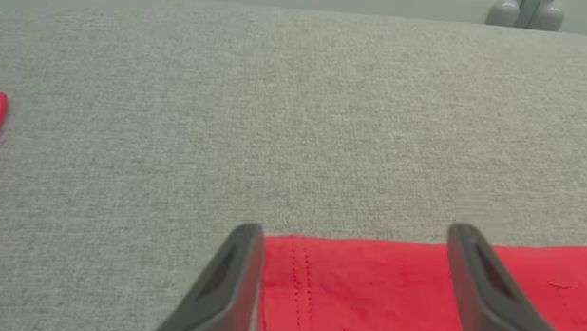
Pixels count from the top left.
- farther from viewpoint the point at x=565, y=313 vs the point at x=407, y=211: The point at x=407, y=211
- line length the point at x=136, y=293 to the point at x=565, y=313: 17 cm
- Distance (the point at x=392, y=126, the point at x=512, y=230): 8 cm
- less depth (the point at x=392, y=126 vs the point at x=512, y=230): The point at x=512, y=230
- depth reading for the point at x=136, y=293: 17 cm
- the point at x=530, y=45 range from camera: 32 cm
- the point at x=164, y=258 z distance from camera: 18 cm
